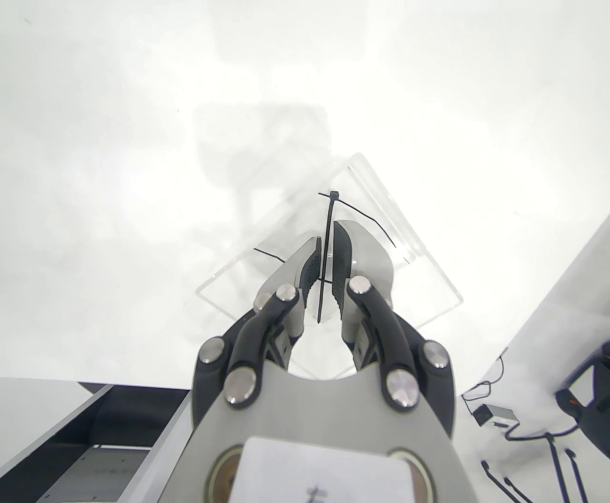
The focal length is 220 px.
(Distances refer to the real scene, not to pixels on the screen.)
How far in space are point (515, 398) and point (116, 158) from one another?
7.380 ft

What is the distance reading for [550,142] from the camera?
12.4 centimetres

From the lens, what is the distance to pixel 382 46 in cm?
10.0

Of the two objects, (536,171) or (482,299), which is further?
(482,299)

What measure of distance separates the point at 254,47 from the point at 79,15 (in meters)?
0.073

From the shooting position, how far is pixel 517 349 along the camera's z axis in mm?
1243

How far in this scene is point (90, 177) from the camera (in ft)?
0.368

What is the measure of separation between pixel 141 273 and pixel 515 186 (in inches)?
9.57

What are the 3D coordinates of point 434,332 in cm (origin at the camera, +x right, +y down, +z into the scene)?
(9.4, 8.2, 17.8)

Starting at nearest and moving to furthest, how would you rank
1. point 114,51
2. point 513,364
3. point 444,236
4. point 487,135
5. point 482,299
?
point 114,51 < point 487,135 < point 444,236 < point 482,299 < point 513,364

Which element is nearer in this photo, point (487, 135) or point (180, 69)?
point (180, 69)

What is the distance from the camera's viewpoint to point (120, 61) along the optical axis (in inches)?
3.73

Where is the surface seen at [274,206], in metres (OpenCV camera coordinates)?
(-0.029, -0.017, 0.126)

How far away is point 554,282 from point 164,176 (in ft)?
0.923

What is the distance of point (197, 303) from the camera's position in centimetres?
14.9

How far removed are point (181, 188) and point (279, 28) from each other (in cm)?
9.1

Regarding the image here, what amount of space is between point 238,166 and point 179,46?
0.054 metres

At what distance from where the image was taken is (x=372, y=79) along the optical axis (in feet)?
0.343

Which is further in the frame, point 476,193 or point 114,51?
point 476,193

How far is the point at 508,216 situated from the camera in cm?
14.1

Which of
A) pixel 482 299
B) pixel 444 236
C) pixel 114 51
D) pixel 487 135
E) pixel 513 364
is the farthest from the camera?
pixel 513 364

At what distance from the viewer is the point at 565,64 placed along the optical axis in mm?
108

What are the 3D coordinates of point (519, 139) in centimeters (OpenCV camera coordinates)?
(11.2, -5.5, 12.2)
